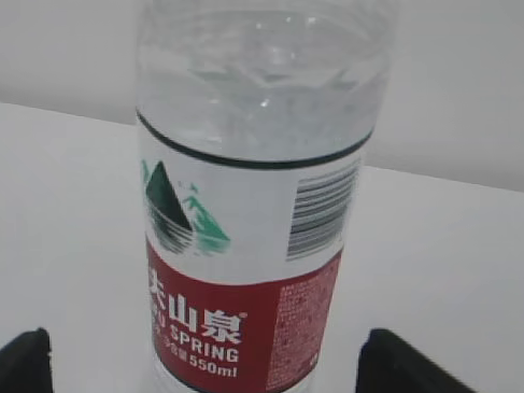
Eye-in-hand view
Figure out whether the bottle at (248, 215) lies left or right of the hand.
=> I'm going with right.
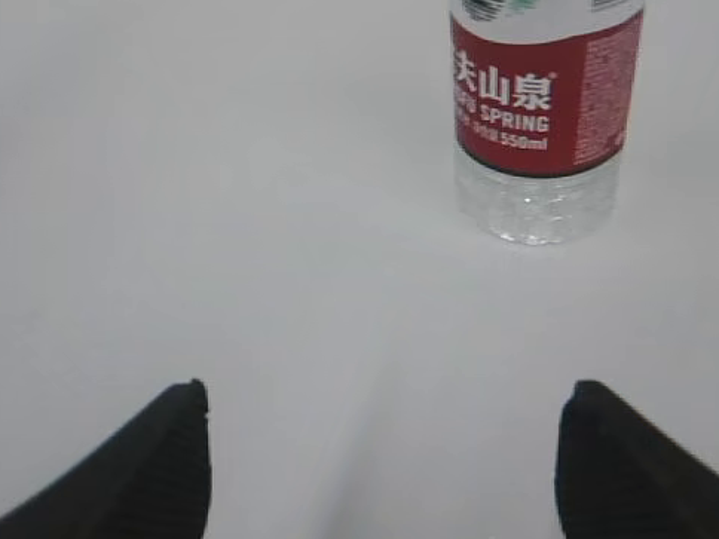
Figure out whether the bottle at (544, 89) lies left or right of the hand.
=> I'm going with right.
